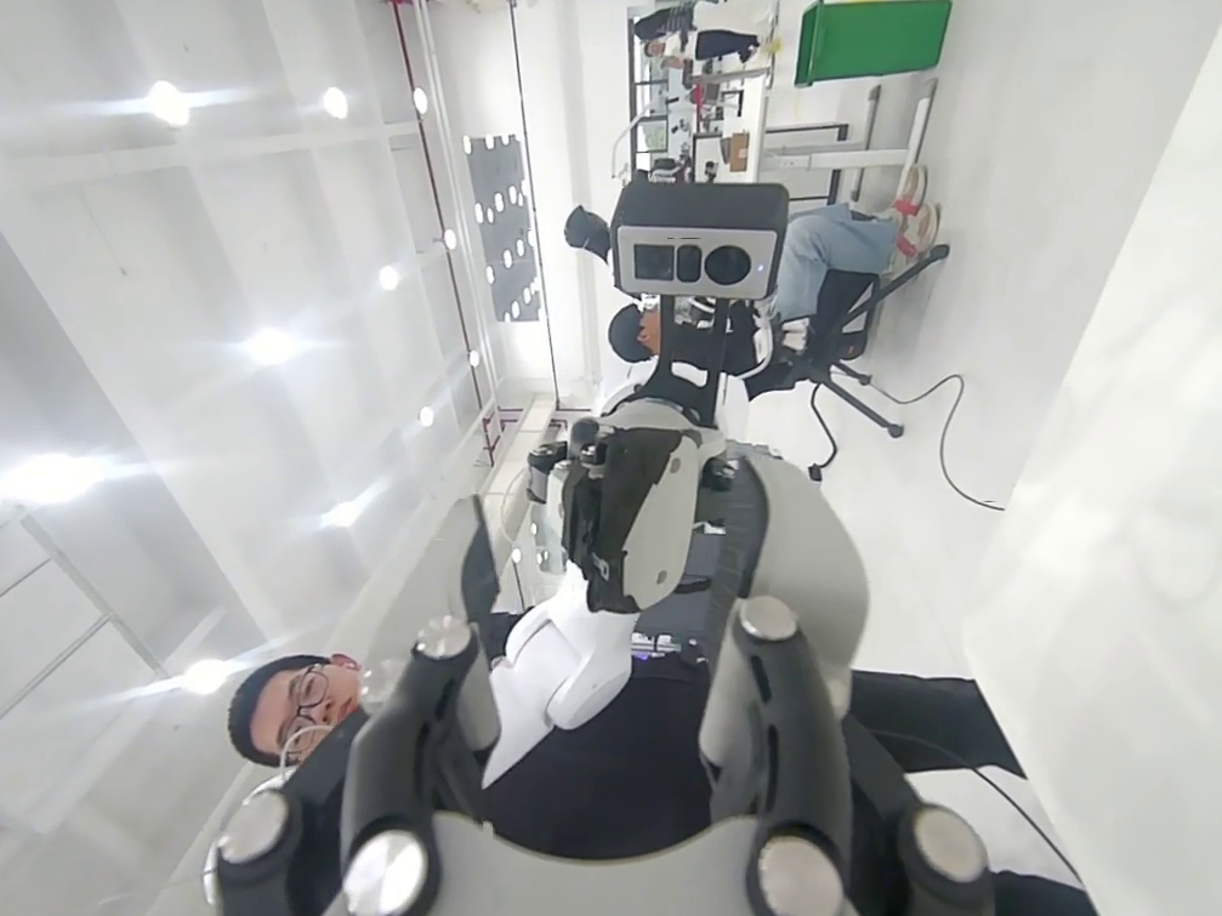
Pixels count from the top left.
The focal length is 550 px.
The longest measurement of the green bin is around 49 cm.
